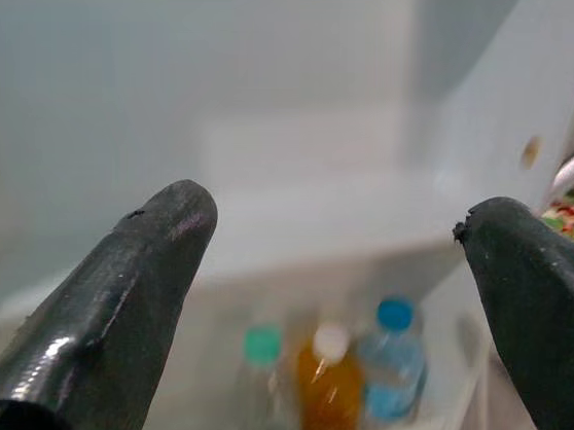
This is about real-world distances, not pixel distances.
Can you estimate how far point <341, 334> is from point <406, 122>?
The distance is about 0.188 m.
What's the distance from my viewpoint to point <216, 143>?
0.245 m, roughly.
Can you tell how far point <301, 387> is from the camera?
0.360 m.
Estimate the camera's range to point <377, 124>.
Estimated at 0.266 m.
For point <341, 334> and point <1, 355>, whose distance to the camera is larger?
It would be point <341, 334>.
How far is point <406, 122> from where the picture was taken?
That's 0.269 m.
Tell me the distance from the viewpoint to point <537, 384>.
0.072 m from the camera.
